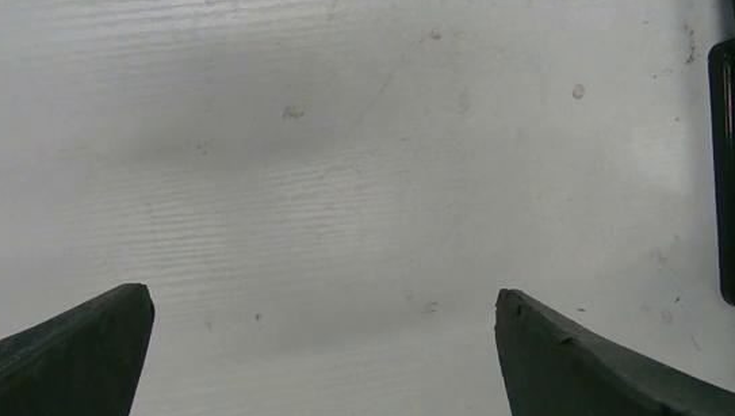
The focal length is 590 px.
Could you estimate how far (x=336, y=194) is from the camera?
0.272 metres

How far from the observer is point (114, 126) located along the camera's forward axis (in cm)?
24.2

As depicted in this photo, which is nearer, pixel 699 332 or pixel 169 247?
pixel 169 247

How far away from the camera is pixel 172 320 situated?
0.885 ft

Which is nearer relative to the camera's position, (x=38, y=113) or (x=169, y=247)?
(x=38, y=113)

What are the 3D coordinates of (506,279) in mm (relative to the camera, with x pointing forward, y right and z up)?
(306, 72, -37)

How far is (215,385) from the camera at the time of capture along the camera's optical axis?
0.932 feet

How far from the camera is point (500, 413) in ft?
1.078

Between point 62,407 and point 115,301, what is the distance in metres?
0.029

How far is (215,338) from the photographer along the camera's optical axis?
277 millimetres

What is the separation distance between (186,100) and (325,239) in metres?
0.088

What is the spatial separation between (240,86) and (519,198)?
14.5cm

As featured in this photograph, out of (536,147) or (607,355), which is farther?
(536,147)

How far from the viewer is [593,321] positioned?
32.5 centimetres

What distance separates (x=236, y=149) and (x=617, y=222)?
7.85 inches

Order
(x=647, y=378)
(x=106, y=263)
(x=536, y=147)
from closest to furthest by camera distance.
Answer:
(x=647, y=378)
(x=106, y=263)
(x=536, y=147)

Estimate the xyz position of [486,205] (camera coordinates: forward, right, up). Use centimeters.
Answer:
(29.1, 5.8, 0.1)

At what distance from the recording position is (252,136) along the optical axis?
0.840 ft

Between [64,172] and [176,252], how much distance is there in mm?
58

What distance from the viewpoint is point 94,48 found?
232 mm

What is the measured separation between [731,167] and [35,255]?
1.107ft

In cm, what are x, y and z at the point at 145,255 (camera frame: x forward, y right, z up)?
(25.9, -10.0, -2.1)

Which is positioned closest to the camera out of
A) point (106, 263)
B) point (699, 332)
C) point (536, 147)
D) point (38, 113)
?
point (38, 113)
